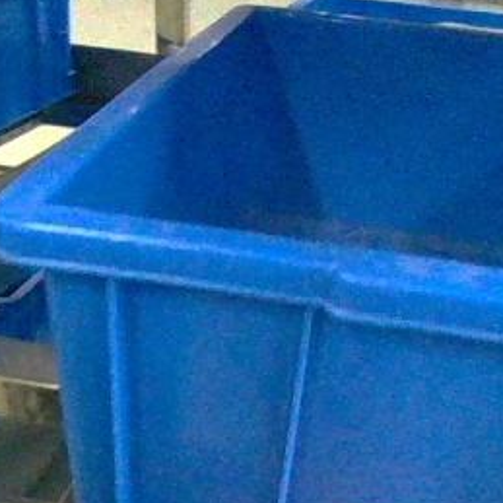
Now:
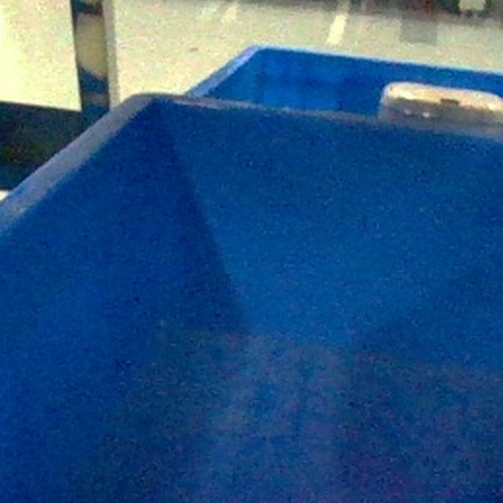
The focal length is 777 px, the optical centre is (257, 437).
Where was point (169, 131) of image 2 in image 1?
[267, 36]
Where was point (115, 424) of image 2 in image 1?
hidden
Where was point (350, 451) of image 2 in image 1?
hidden
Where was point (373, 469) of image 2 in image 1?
hidden
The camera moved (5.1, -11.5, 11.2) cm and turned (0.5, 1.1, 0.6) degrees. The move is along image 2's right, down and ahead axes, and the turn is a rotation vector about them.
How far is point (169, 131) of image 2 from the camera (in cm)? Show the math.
Same point in image 1: (267, 36)
Lens distortion: small
With the camera's turn undone = (267, 36) rotated by (-0.5, -1.1, -0.6) degrees = (248, 45)
Disparity in y = 45 − 131 = -86 px
Pixels from centre = 45 − 437 = -392 px
Depth = (focal length × move down − pixels from centre × move ahead) ÷ disparity = (777 × (-11.5) − (-392) × 11.2) ÷ (-86) = (-8935.5 − (-4390.4)) ÷ (-86) = -4545.1 ÷ (-86) = 52.9 cm
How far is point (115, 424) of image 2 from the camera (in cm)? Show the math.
Same point in image 1: hidden, so can't triangulate
Estimated depth ≈ 49.6 cm
